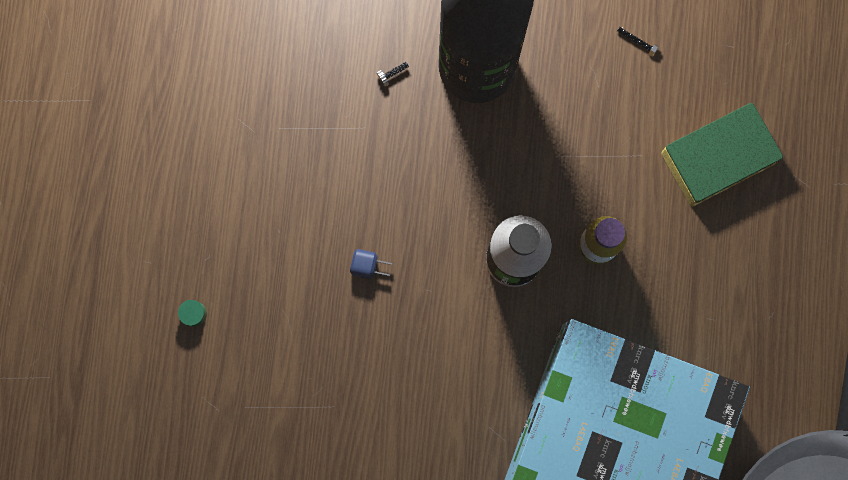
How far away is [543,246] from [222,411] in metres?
0.397

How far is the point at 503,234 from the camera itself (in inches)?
49.25

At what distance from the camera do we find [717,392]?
4.107ft

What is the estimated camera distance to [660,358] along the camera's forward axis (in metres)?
1.257

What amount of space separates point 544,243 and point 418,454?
276 mm

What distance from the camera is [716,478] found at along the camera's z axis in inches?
48.79

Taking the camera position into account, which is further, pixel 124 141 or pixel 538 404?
pixel 124 141

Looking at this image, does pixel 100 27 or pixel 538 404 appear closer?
pixel 538 404

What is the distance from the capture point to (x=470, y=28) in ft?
3.807

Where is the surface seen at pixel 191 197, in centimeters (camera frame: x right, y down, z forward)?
(-25.9, -4.7, 138.1)

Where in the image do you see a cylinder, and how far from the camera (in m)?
(192, 313), 1.341 m

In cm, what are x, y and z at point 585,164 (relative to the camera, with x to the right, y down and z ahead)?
(18.1, -8.5, 138.7)

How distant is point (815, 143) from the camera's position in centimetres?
139.1

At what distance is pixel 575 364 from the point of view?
4.120 ft

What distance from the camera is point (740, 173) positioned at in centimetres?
135.2

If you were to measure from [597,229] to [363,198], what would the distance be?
26.9 centimetres

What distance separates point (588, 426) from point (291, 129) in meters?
0.467
